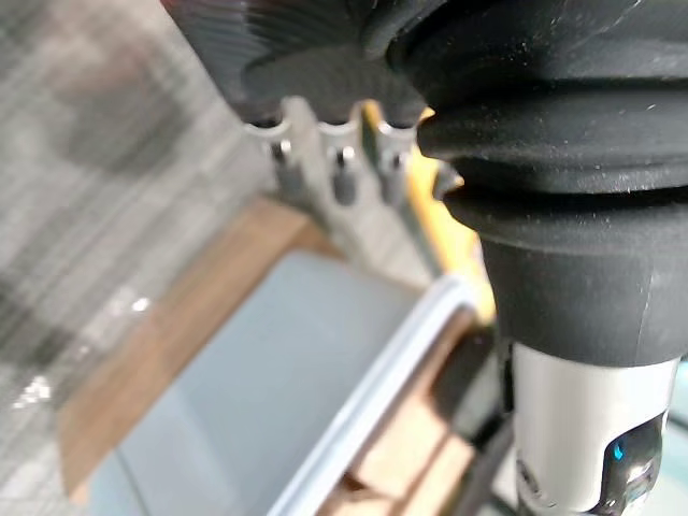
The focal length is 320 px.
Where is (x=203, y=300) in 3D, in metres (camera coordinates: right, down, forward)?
(-0.252, 0.053, 0.547)

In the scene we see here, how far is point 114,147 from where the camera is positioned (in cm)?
48.6

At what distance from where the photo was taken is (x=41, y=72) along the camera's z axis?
40.8 cm

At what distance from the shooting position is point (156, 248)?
57.4 centimetres

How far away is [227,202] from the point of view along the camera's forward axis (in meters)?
0.63

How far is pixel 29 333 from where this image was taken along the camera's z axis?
493mm

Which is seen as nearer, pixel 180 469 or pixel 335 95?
pixel 335 95

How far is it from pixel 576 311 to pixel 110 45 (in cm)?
62.0

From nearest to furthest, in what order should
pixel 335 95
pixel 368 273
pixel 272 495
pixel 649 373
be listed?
pixel 649 373 → pixel 335 95 → pixel 272 495 → pixel 368 273

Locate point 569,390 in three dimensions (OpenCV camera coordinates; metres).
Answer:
(0.055, 0.031, 0.084)

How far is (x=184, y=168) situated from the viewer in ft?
1.83

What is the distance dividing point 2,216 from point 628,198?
0.64 meters

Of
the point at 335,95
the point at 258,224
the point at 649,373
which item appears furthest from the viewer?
the point at 258,224

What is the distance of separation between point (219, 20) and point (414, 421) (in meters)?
0.34

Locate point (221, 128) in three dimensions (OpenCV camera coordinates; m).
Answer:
(-0.233, -0.247, 0.577)

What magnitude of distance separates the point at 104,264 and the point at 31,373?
0.20 metres

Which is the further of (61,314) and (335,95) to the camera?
(61,314)

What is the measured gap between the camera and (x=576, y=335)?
68mm

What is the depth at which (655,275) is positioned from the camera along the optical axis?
0.06m

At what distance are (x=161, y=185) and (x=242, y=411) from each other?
0.39m

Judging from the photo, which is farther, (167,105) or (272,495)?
(167,105)

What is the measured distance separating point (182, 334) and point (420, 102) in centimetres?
54.3

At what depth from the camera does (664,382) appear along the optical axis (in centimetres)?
7.5
